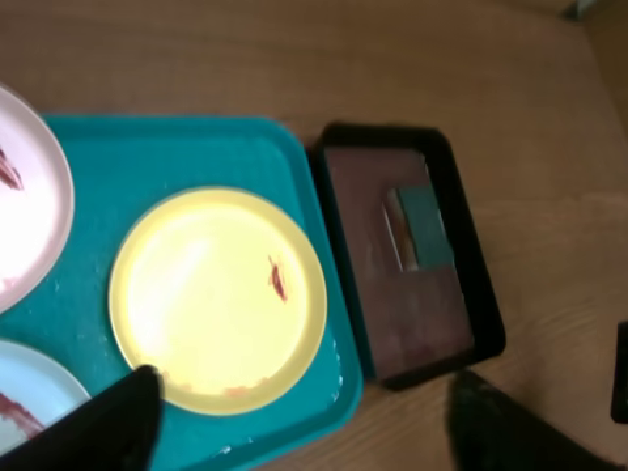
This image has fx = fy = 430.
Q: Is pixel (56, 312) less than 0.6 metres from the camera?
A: Yes.
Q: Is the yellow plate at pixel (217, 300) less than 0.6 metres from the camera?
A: Yes.
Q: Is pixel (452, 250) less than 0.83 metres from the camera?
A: Yes.
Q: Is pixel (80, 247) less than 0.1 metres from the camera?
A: No.
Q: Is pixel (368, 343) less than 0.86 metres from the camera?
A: Yes.
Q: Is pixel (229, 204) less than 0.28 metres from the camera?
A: No.
